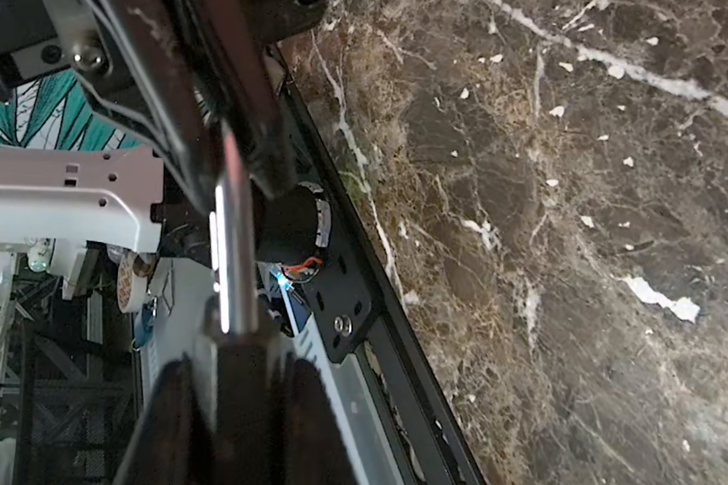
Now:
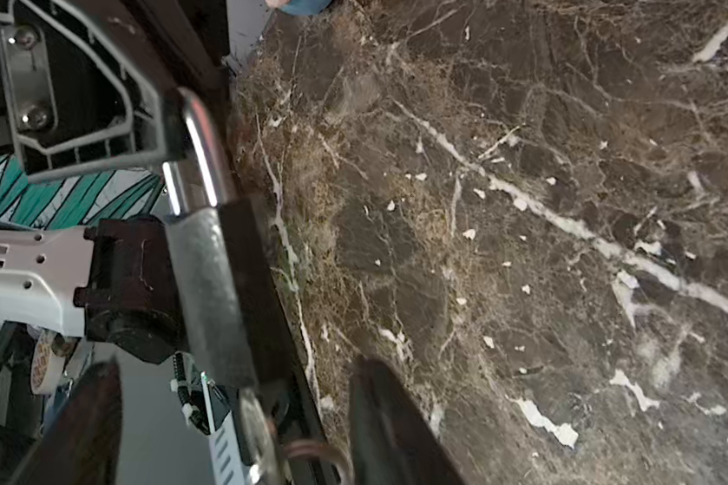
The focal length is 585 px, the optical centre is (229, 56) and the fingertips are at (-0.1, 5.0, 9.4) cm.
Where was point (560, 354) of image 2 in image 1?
[673, 226]
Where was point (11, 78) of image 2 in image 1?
[55, 11]
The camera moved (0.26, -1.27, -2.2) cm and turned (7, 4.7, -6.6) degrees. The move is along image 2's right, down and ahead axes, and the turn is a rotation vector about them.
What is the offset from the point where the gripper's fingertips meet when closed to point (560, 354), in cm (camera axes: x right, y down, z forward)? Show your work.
Same point in image 1: (673, 226)
Lens distortion: small
Without the rotation = (673, 226) rotated by (-7, -4.7, 6.6) degrees = (595, 342)
Parallax in x = 595 - 560 = 35 px
Pixels from centre = 595 - 229 = 366 px
Depth = (focal length × move right - pixels from centre × move ahead) / parallax = (585 × 0.26 - 366 × (-2.2)) / 35 = (152.1 - (-805.2)) / 35 = 957.3 / 35 = 27.4 cm
Right of the camera ≈ 15.6 cm
Down from the camera ≈ 13.0 cm
From the fingertips = (right, down, depth) - fingertips = (15.6, 13.0, 27.4) - (-0.1, 5.0, 9.4) = (15.7, 8.0, 18.0) cm
Between the fingers? no
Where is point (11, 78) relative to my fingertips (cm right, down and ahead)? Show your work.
Same point in image 1: (55, 11)
Lens distortion: small, but non-square pixels can throw off triangulation
Depth ≈ 16.0 cm
Right of the camera = (x - centre x) × depth / focal length = (11 - 229) × 16.0 / 585 = -6.0 cm
Down from the camera = (y - centre y) × depth / focal length = (78 - 56) × 16.0 / 585 = 0.6 cm
From the fingertips = (right, down, depth) - fingertips = (-6.0, 0.6, 16.0) - (-0.1, 5.0, 9.4) = (-5.9, -4.4, 6.6) cm
Between the fingers? no
